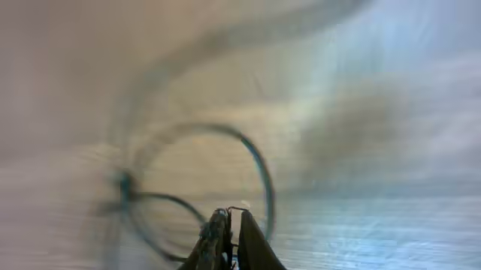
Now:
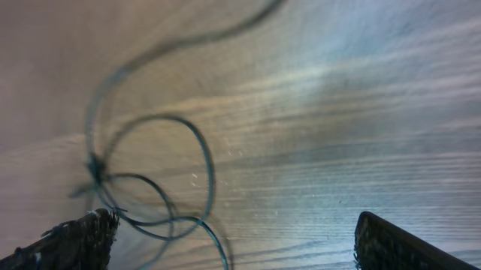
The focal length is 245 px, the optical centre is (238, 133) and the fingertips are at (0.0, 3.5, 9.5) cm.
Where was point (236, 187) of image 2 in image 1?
[290, 219]
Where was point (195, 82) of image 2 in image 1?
[252, 82]
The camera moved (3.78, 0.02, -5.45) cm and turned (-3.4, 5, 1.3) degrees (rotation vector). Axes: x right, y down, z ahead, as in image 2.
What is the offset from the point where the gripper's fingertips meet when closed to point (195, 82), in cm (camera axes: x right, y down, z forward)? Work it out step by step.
In image 1: (252, 82)
Lens distortion: small
With the camera's turn undone = (252, 82) rotated by (3.4, -5, -1.3) degrees = (229, 67)
Parallax in x = 229 − 195 = 34 px
Pixels from centre = 229 − 238 = -9 px
Depth = (focal length × move right − pixels from centre × move ahead) / parallax = (245 × 3.78 − (-9) × (-5.45)) / 34 = (926.1 − 49.05) / 34 = 877.05 / 34 = 25.8 cm
Right of the camera = (x − centre x) × depth / focal length = (195 − 238) × 25.8 / 245 = -4.5 cm
Down from the camera = (y − centre y) × depth / focal length = (82 − 133) × 25.8 / 245 = -5.4 cm
From the fingertips = (right, down, depth) − fingertips = (-4.5, -5.4, 25.8) − (0.0, 3.5, 9.5) = (-4.5, -8.9, 16.3) cm
Would the fingertips close on that exact spot? no
